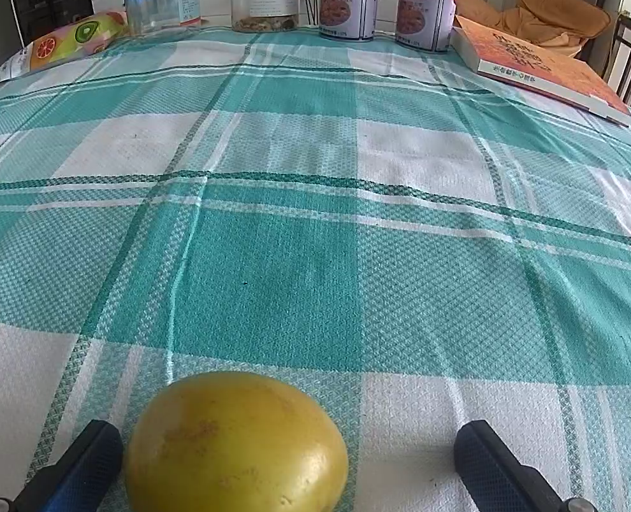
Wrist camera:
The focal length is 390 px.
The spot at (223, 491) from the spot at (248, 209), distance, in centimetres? Somewhere around 13.0 cm.
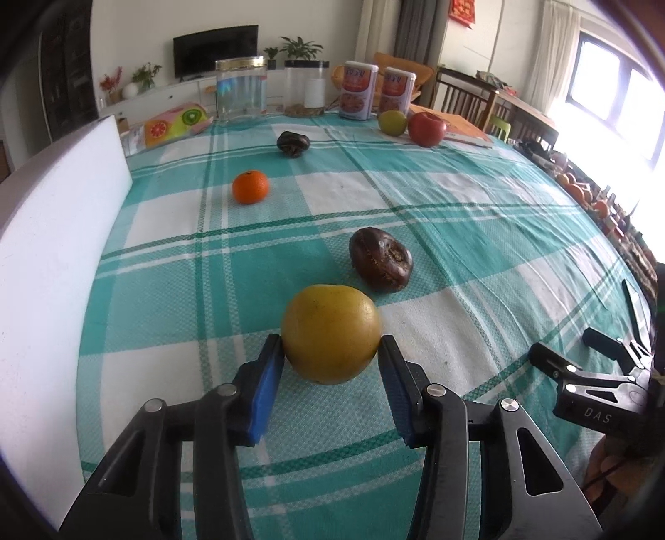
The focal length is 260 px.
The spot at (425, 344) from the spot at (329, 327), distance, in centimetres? Somewhere around 8.0 cm.
